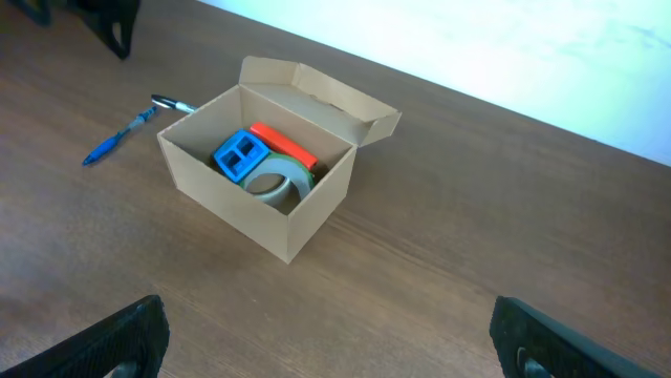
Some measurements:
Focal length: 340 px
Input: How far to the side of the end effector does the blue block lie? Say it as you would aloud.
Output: Left: eleven centimetres.
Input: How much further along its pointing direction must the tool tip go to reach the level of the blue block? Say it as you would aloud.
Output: Thirty-two centimetres.
